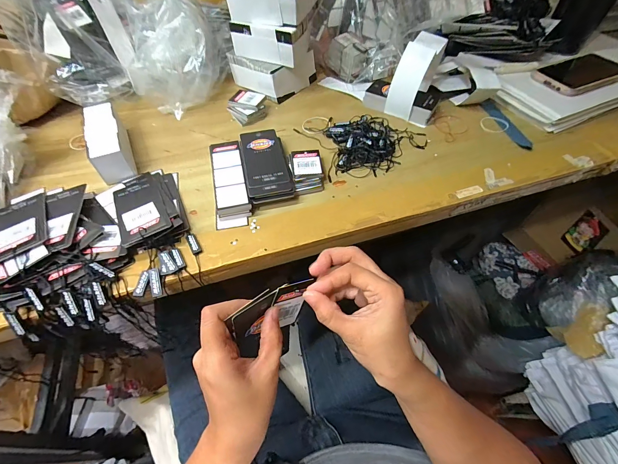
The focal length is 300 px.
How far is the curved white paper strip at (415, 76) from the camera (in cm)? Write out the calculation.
Opposite edges: (432, 33), (394, 116)
Physical span ≈ 14.0 cm
Apparent span = √((432 - 394)² + (116 - 33)²) = 91 px
Distance = focal length · physical span / apparent span = 300 · 14.0 / 91 = 46.2 cm
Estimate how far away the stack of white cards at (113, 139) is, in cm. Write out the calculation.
Opposite edges: (96, 104), (117, 183)
Physical span ≈ 10.8 cm
Apparent span = √((117 - 96)² + (183 - 104)²) = 82 px
Distance = focal length · physical span / apparent span = 300 · 10.8 / 82 = 39.5 cm
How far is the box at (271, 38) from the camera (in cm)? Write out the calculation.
Opposite edges: (227, 2), (316, 2)
Physical span ≈ 14.7 cm
Apparent span = 316 - 227 = 89 px
Distance = focal length · physical span / apparent span = 300 · 14.7 / 89 = 49.6 cm
